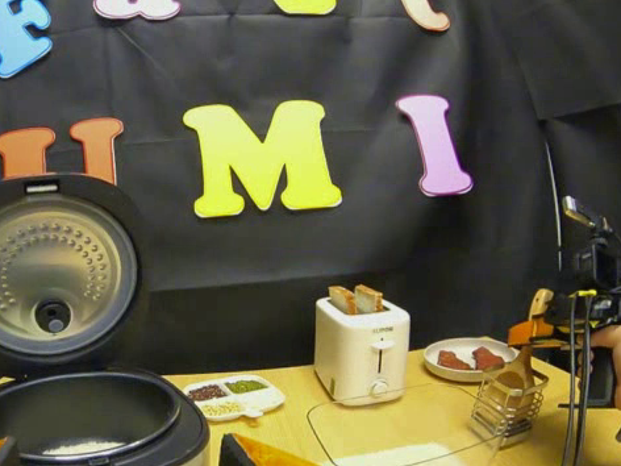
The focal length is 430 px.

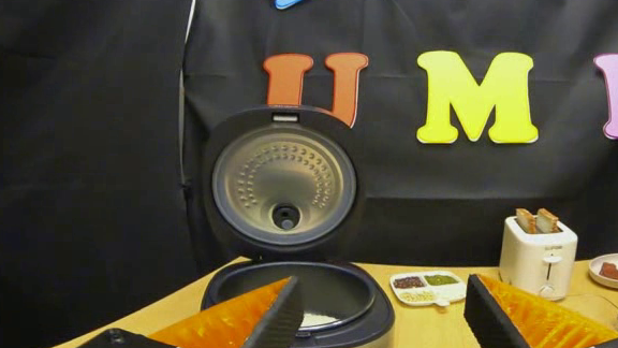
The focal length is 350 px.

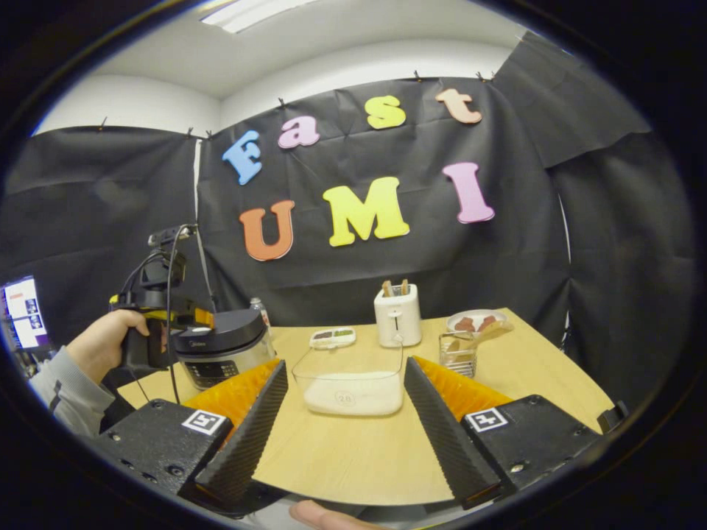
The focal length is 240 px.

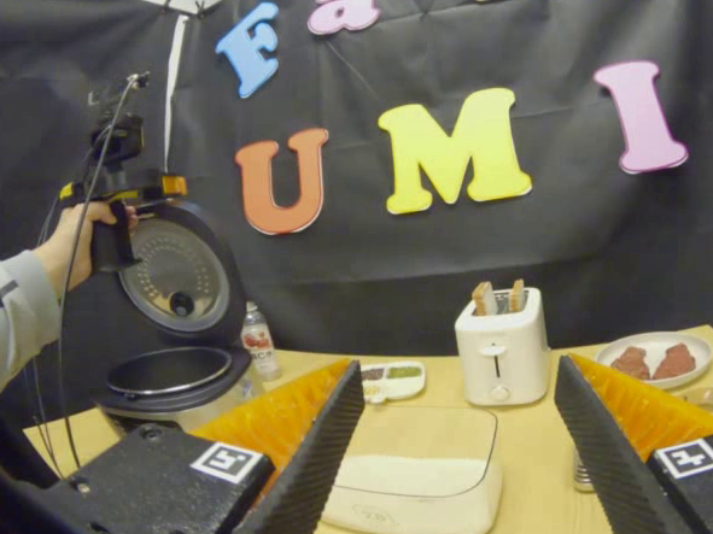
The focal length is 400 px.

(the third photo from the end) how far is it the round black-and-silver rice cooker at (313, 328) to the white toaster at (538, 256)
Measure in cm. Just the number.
41.0
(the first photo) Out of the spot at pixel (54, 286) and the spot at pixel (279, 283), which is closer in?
spot at pixel (54, 286)
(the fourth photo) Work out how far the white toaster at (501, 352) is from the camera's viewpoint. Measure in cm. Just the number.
51.0
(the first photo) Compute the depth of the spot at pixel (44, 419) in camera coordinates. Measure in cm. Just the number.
30.0
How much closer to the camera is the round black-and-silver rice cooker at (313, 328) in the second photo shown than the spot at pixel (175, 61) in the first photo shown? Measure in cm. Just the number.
56.9
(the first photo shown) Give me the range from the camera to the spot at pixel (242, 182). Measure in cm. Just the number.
90.8
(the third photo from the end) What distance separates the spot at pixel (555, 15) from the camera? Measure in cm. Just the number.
67.9
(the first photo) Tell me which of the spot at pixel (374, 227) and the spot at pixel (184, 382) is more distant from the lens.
spot at pixel (374, 227)
